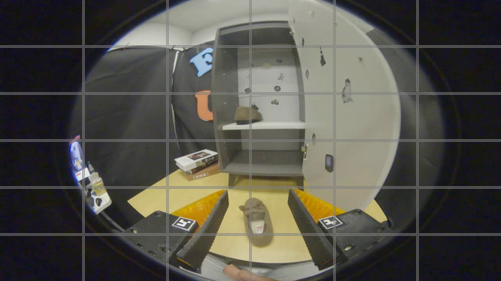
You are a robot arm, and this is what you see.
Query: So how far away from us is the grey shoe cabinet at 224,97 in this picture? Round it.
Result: Approximately 53 cm.
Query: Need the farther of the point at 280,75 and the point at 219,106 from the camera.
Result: I'd go with the point at 280,75.
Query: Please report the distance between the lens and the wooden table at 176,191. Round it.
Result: I'd say 54 cm.
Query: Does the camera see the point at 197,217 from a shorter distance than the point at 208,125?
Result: yes
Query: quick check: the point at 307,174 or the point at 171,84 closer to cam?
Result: the point at 307,174
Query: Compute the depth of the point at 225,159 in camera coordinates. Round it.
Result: Close to 56 cm.
